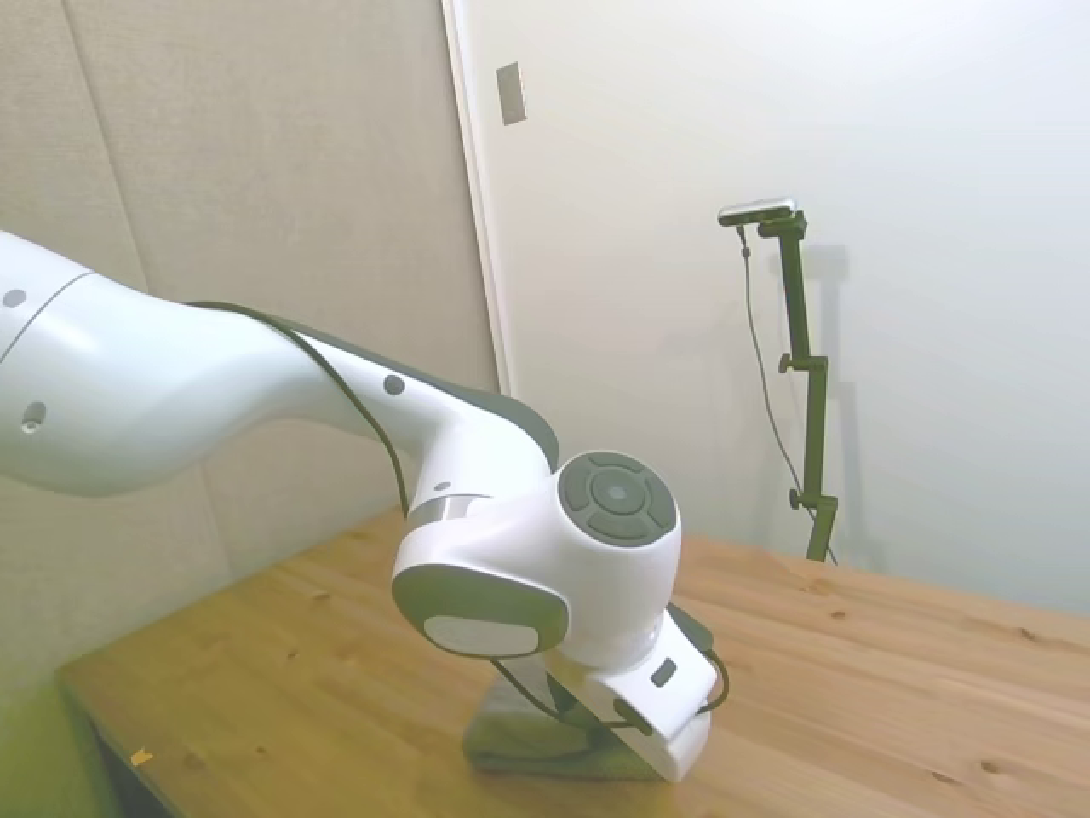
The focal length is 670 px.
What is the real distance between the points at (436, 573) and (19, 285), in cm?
24.6
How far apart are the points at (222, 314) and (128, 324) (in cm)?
6.2
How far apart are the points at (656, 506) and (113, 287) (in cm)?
30.7
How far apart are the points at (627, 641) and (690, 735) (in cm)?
9.6
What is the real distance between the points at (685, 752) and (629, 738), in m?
0.062
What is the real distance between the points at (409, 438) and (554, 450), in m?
0.105
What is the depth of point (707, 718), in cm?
47.4
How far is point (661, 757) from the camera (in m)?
0.486
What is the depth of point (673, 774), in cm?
47.9
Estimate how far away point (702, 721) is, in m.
0.470
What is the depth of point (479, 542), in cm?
38.7
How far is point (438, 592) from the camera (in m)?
0.384
